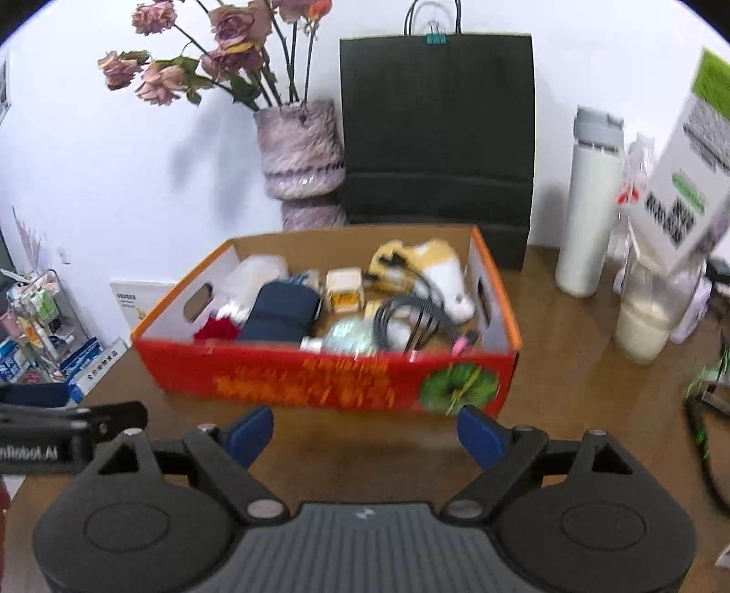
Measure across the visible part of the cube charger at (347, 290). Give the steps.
Real size ≈ 4.1 cm
Opposite edges: (324, 293), (363, 289)
Size in pixels = √((363 − 324)² + (293 − 289)²) = 39 px
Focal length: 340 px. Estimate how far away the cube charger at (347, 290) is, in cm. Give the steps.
Depth = focal length × real size ÷ size in pixels = 340 × 4.1 ÷ 39 = 35.7 cm
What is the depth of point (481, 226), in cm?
41.7
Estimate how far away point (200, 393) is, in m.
0.282
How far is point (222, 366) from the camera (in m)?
0.248
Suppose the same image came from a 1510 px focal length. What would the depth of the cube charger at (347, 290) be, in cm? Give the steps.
Depth = focal length × real size ÷ size in pixels = 1510 × 4.1 ÷ 39 = 158.7 cm
